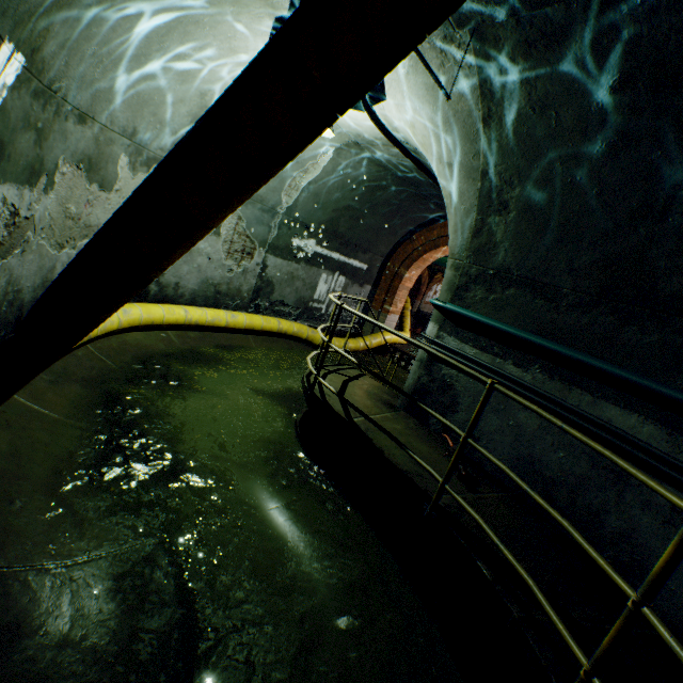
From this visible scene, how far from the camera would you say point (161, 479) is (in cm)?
354

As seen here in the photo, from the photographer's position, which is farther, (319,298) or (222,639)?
(319,298)

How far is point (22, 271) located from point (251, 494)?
3.44 meters

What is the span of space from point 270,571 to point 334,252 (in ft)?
25.2

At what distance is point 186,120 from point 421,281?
28550 mm

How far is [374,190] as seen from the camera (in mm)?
8055

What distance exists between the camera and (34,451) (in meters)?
2.99

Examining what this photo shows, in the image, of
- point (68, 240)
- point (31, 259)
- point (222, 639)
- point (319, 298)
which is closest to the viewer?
point (222, 639)

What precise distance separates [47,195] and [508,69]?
4.76m

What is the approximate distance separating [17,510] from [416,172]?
23.3 ft

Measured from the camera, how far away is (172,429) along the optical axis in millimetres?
4375

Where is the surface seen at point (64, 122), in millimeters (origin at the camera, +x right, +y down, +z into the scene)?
(-2846, -2254, 3510)

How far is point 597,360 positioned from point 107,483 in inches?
185

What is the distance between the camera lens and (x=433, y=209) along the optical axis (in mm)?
9031

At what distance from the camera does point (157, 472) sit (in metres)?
3.62

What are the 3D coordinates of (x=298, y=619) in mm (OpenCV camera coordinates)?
(-341, 2194, 2695)

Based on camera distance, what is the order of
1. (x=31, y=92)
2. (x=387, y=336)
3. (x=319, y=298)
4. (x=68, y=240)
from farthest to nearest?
(x=387, y=336), (x=319, y=298), (x=68, y=240), (x=31, y=92)

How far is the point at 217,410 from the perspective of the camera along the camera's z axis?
5.17 m

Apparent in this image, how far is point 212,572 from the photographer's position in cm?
281

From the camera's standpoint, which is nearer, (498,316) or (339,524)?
(339,524)

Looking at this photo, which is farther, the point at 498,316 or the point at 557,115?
the point at 498,316

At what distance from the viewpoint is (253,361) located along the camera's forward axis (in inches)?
285

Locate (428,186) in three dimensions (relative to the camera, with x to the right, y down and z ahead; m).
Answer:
(1.81, -3.23, 7.09)
